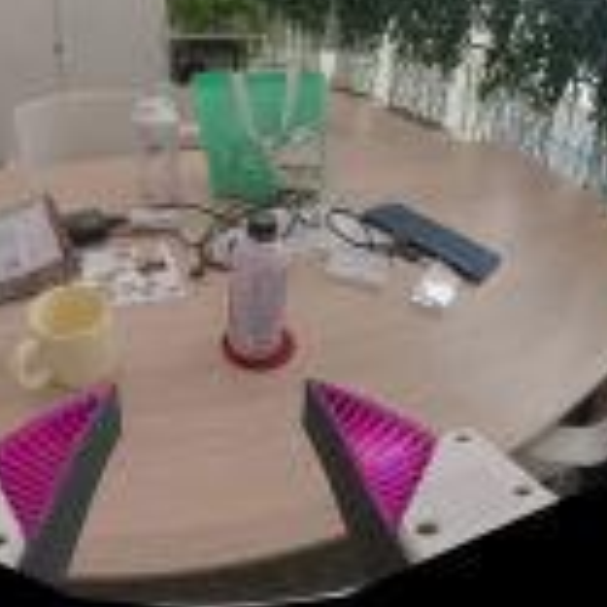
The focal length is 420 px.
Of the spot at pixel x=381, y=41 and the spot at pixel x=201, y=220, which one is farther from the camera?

the spot at pixel x=381, y=41

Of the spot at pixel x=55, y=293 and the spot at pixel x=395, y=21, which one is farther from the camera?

the spot at pixel x=395, y=21

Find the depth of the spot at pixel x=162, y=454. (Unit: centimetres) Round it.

38 centimetres

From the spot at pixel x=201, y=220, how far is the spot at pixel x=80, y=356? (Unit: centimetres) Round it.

42 centimetres

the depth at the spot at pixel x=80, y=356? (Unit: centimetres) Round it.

40 centimetres

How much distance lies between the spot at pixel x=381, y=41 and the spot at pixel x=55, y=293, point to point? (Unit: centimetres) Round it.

359 centimetres

